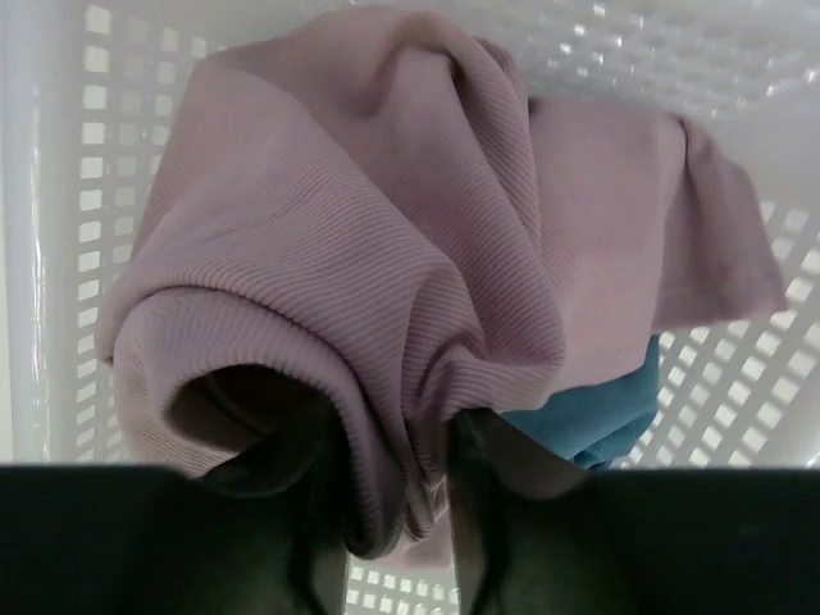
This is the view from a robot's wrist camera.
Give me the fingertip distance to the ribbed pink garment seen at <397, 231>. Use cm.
Roughly 5.4 centimeters
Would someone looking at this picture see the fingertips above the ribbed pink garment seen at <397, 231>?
No
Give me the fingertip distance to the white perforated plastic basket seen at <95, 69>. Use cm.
Roughly 12.7 centimeters
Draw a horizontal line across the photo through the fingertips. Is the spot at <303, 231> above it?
Yes
